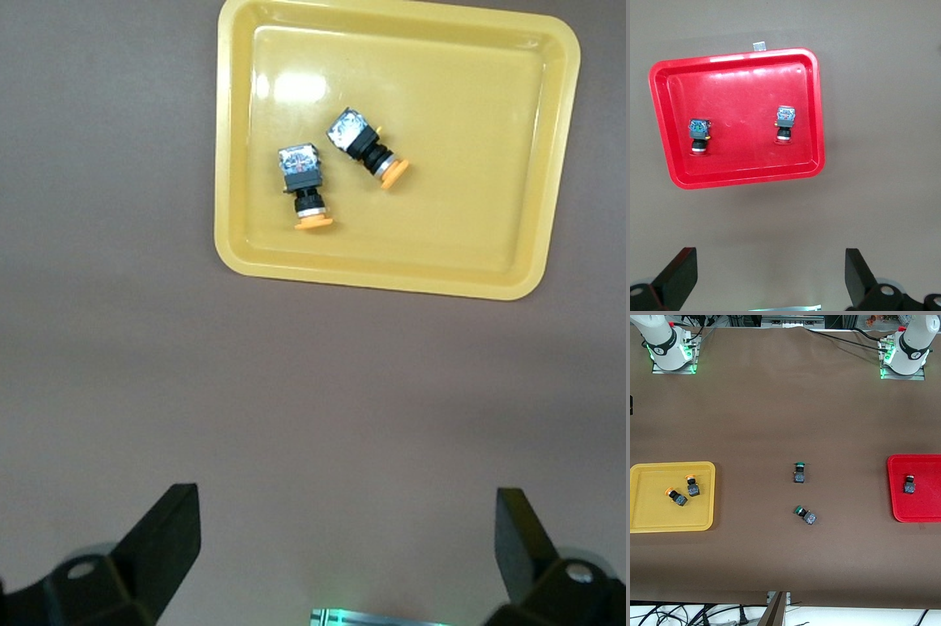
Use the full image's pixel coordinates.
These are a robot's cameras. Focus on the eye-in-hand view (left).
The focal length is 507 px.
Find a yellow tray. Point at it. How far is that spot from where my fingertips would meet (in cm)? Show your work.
Where the fingertips would meet: at (352, 498), depth: about 16.4 cm
Yellow tray: at (472, 241), depth: about 53.0 cm
Ahead = object depth - fingertip depth = 53.0 - 16.4 = 36.6 cm
Right of the fingertips: about 10.2 cm
Down from the fingertips: about -13.6 cm
Straight-line distance = sqrt(ahead^2 + right^2 + down^2) = sqrt(36.6^2 + 10.2^2 + (-13.6)^2) = 40.4 cm
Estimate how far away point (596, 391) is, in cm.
56.5
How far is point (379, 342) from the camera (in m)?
0.556
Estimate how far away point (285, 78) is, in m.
0.494
